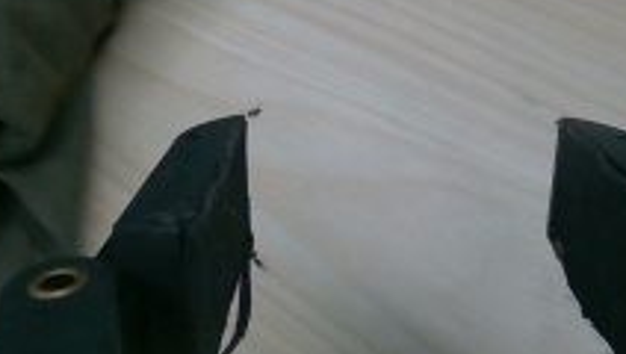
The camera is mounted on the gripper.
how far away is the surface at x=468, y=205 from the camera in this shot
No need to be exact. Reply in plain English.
The picture puts the surface at x=468, y=205 at a depth of 152 millimeters.
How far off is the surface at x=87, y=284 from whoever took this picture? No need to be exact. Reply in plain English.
The camera's distance to the surface at x=87, y=284 comes out to 65 millimeters.
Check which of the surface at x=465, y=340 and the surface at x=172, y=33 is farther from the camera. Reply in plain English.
Given the surface at x=465, y=340 and the surface at x=172, y=33, the farther one from the lens is the surface at x=172, y=33.
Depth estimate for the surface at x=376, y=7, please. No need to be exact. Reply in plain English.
The range from the camera to the surface at x=376, y=7 is 185 millimeters.
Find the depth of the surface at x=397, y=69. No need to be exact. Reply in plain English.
The depth of the surface at x=397, y=69 is 173 millimeters.
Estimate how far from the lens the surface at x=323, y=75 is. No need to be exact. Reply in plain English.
The distance between the lens and the surface at x=323, y=75 is 175 millimeters.
